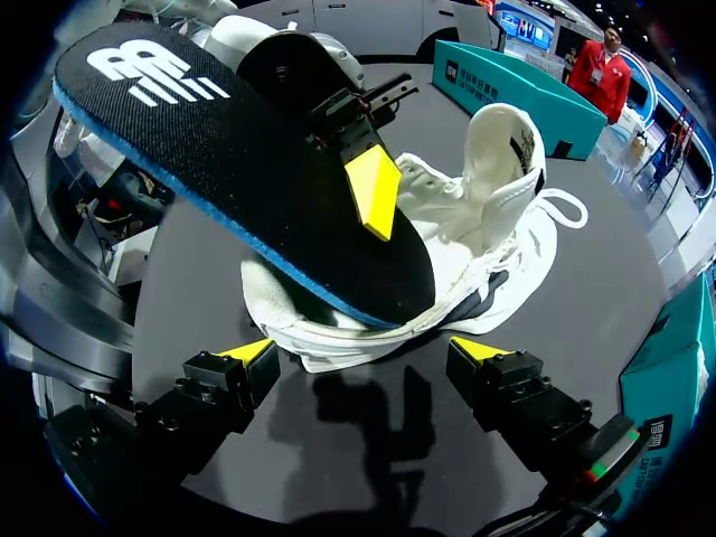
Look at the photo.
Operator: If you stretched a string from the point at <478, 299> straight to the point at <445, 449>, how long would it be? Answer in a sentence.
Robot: A string stretched from the point at <478, 299> to the point at <445, 449> would measure 133 millimetres.
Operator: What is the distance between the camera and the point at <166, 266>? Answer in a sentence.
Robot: Looking through the camera, the point at <166, 266> is about 247 millimetres away.
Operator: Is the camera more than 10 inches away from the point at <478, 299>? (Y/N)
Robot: N
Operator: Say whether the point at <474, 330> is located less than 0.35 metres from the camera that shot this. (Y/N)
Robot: Y
